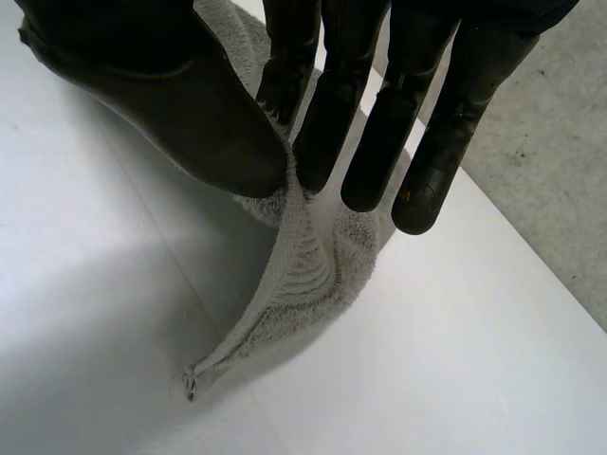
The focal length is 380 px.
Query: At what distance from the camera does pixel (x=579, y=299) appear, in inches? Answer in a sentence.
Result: In camera coordinates, pixel (x=579, y=299) has a depth of 21.8 inches.
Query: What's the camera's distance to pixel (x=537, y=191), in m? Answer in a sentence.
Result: Relative to the camera, pixel (x=537, y=191) sits at a depth of 0.559 metres.
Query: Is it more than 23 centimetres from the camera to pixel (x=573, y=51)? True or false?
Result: True
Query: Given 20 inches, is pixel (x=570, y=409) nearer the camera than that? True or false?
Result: True
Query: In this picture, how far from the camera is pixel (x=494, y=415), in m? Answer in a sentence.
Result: The camera sees pixel (x=494, y=415) at a depth of 0.264 metres.
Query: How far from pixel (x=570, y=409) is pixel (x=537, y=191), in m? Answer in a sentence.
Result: The straight-line distance between pixel (x=537, y=191) and pixel (x=570, y=409) is 0.331 metres.
